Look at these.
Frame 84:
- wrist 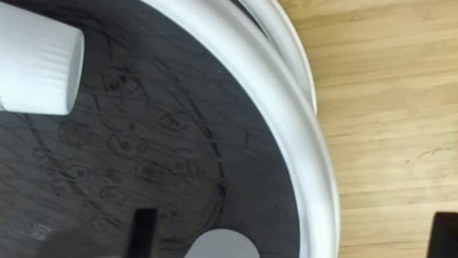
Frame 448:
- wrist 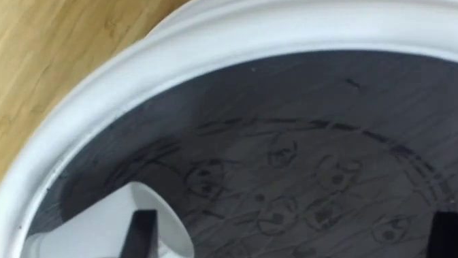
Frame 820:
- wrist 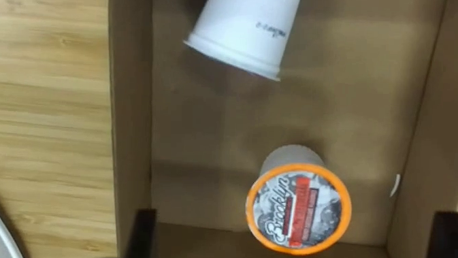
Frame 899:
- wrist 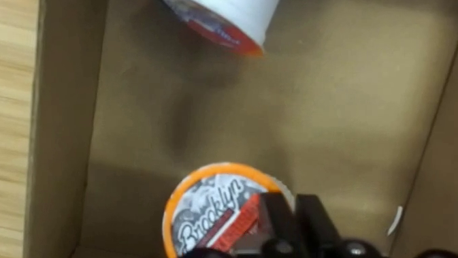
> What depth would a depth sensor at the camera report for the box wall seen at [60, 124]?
approximately 17.3 centimetres
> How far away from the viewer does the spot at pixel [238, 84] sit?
approximately 21.2 centimetres
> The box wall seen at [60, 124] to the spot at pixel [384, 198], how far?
approximately 14.1 centimetres
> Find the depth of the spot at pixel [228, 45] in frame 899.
approximately 20.2 centimetres
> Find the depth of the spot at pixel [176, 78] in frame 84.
approximately 21.7 centimetres
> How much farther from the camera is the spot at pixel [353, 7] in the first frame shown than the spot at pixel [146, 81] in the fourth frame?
15.6 centimetres
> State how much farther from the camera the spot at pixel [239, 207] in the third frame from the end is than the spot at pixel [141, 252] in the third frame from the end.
approximately 5.9 centimetres
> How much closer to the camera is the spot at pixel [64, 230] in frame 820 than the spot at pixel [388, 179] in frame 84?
10.0 centimetres
